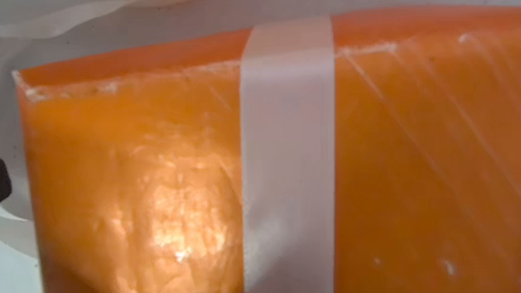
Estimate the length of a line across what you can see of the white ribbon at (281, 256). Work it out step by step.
True span ≈ 2.0 cm
Edge pixels: (243, 256), (333, 256)
Span in the image = 333 − 243 = 90 px
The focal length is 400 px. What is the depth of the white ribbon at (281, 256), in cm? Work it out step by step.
Depth = focal length × true span / span in the image = 400 × 2.0 / 90 = 8.9 cm
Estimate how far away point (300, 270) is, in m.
0.092
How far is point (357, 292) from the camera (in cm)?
9.2
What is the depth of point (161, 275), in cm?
9.5
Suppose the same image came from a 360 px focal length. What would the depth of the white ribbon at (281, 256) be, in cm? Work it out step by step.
Depth = focal length × true span / span in the image = 360 × 2.0 / 90 = 8.0 cm
